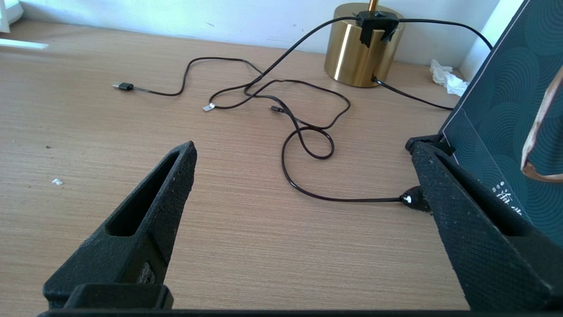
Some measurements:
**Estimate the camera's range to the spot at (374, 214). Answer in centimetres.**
The camera is 33.0 cm from the spot at (374, 214).

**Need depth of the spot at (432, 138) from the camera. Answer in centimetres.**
40.0 cm.

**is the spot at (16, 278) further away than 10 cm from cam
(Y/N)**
Y

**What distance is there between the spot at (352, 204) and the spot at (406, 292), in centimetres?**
roughly 10.5 cm

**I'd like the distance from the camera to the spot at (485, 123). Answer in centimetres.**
33.9 cm.

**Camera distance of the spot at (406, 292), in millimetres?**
Roughly 272 mm from the viewpoint.

